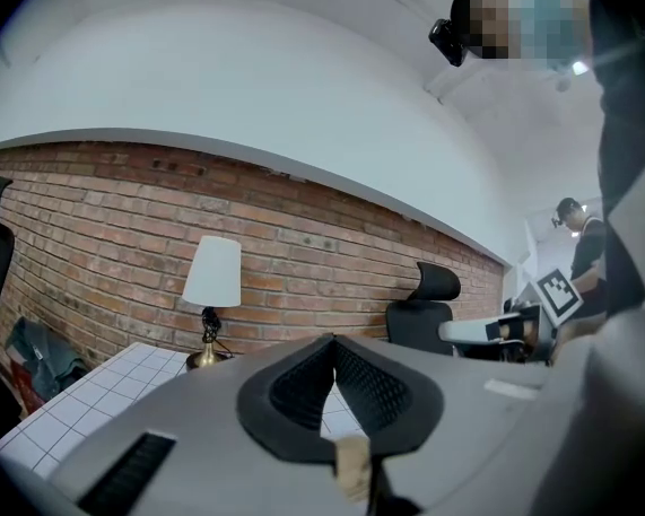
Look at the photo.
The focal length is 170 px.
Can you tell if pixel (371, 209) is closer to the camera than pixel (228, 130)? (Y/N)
N
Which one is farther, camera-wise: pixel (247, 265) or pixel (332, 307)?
pixel (332, 307)
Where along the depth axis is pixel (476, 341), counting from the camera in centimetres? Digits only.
13.6
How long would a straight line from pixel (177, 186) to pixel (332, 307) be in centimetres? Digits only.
74.6
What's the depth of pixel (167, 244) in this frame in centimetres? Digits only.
46.6
